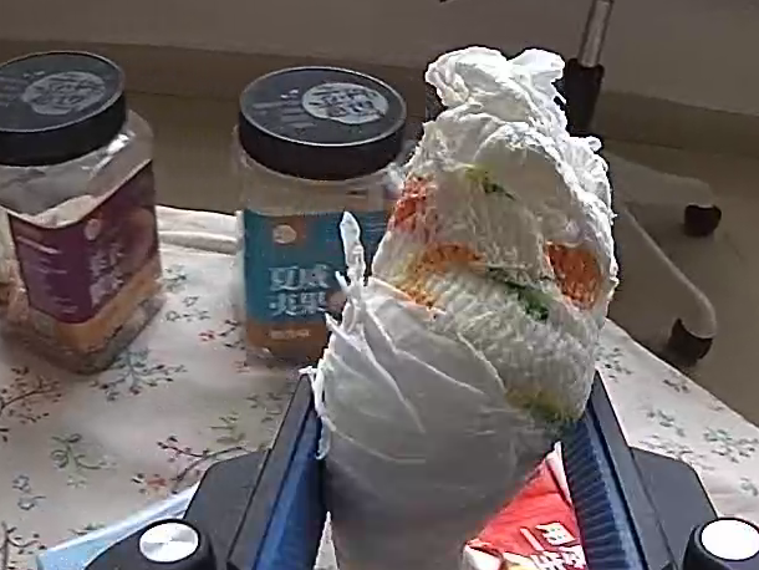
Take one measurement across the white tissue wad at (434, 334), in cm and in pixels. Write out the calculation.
True size ≈ 3.8 cm
Edges: (340, 316), (595, 366)
Size in the image = sqrt((595 - 340)^2 + (366 - 316)^2) = 260 px
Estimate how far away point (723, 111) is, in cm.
142.2
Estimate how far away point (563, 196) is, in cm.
11.1
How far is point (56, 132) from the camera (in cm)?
34.6
